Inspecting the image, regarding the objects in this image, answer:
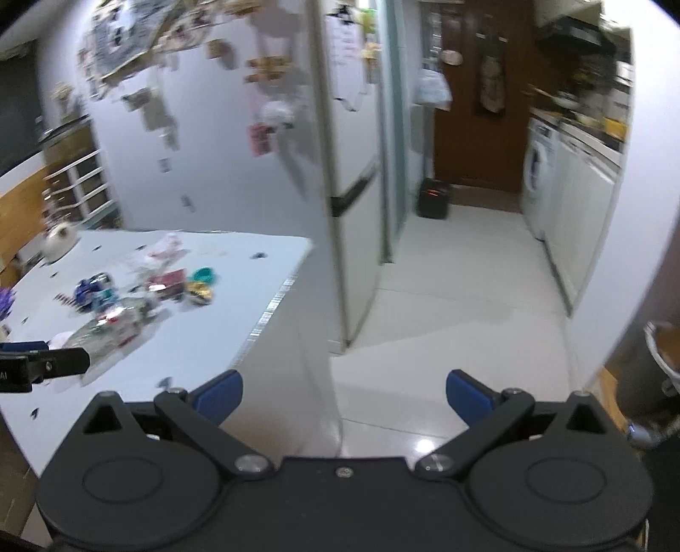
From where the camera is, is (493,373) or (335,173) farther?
(493,373)

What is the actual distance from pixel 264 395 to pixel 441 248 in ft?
5.694

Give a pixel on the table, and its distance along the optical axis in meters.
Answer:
[237, 297], 0.548 meters

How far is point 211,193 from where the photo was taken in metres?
1.042

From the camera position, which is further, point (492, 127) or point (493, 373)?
point (492, 127)

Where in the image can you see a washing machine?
(538, 170)

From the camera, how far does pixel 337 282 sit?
117.0 centimetres

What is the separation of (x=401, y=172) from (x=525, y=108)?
1.460m

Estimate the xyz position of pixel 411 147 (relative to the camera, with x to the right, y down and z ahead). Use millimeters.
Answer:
(503, -1156, 2256)

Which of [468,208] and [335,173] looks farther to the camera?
[468,208]

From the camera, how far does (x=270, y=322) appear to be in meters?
0.515

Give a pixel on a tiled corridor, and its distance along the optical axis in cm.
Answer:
(459,297), 161.6 cm

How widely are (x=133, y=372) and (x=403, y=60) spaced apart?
2.085 meters

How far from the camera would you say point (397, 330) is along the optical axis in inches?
57.96

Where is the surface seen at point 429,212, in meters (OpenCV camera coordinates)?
(0.632, -0.635, 2.301)

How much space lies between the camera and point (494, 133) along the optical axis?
2303mm

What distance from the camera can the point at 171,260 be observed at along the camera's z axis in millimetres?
681

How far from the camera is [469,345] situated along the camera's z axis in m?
1.360

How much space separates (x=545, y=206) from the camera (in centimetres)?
179.4

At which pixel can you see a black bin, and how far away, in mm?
(434, 197), 2215 mm

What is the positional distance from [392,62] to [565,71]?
5.702 feet
